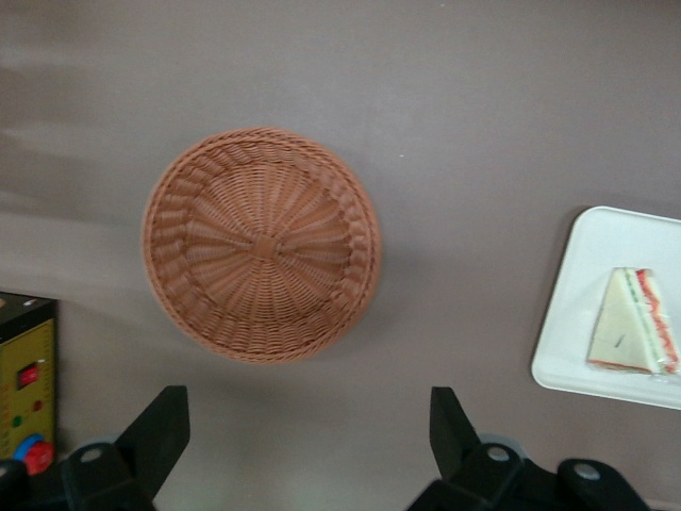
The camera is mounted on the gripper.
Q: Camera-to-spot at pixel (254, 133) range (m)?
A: 0.479
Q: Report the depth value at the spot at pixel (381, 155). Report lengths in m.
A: 0.530
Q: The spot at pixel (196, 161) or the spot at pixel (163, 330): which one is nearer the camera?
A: spot at pixel (196, 161)
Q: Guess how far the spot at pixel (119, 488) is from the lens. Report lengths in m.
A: 0.089
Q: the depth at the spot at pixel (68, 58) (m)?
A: 0.507
